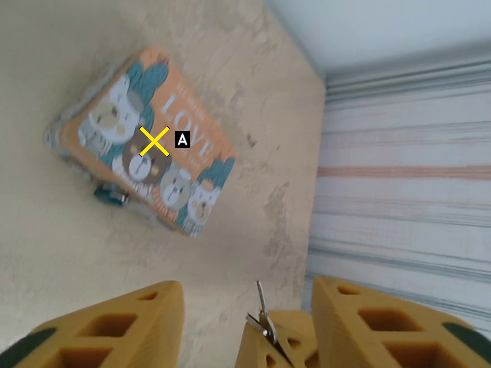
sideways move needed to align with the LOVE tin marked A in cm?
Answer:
8.9 cm to the left
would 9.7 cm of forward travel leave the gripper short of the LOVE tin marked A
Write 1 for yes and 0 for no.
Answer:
1
